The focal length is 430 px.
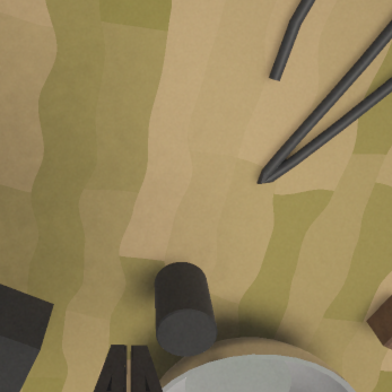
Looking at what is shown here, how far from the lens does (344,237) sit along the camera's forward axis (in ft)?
0.789

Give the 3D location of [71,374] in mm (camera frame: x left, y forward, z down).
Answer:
(79, 265, 114)

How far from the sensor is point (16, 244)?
0.223m

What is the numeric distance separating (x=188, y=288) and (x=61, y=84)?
0.376 feet

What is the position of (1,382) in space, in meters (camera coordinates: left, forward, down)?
(0.102, 0.215, 0.099)

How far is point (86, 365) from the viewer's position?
263mm

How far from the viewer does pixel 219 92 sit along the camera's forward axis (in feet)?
0.661

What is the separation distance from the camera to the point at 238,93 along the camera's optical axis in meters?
0.203

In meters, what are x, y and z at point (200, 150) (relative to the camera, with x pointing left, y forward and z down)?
(-0.002, 0.212, -0.022)

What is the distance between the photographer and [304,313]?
0.260 meters

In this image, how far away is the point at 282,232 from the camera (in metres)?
0.236

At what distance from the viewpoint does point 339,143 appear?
218 millimetres

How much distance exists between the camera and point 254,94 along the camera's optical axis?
20.4cm

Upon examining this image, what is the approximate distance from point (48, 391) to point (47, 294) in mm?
79
